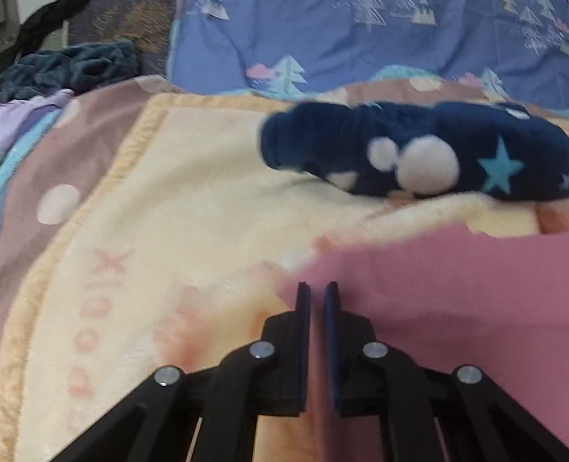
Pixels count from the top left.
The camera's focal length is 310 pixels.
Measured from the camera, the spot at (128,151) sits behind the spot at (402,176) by 11.7 cm.
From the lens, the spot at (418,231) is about 20.7 cm away.
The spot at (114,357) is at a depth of 16.3 cm.
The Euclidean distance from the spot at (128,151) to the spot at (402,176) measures 35.1 cm.
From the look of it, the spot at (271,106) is 47.2 cm from the camera.
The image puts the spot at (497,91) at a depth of 66.1 cm.
